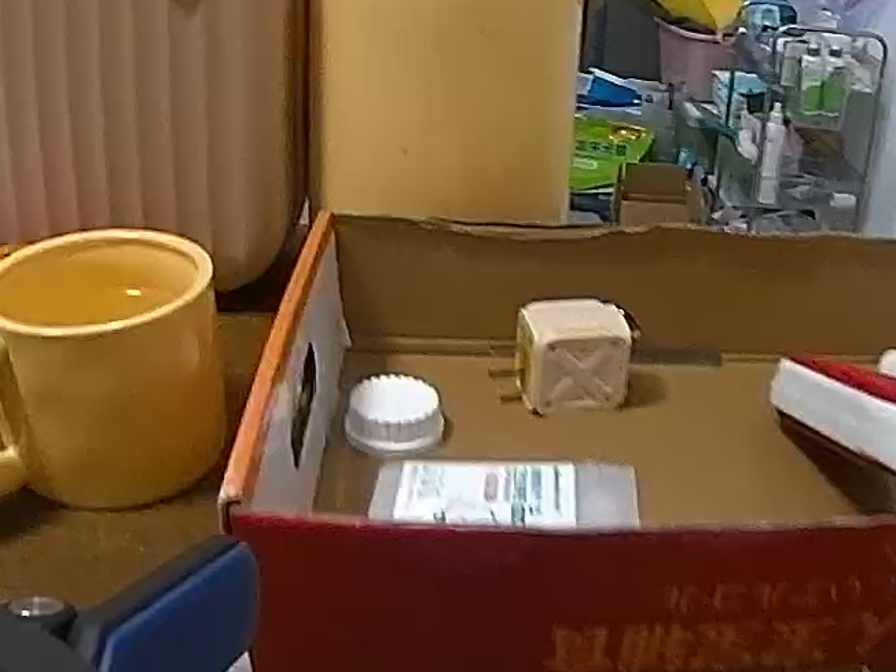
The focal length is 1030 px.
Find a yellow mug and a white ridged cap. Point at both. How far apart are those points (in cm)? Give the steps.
Yellow mug: at (91, 345), depth ≈ 32.1 cm
White ridged cap: at (396, 414), depth ≈ 40.1 cm
Difference in the image plane ≈ 9.8 cm
Depth difference = 40.1 - 32.1 = 8.0 cm
Straight-line distance = √(difference in the image plane² + depth difference²) = √(9.8² + 8.0²) = 12.7 cm
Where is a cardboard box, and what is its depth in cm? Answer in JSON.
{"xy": [770, 555], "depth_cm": 27.0}
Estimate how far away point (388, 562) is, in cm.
25.8
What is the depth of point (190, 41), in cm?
44.2
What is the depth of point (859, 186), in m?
2.144
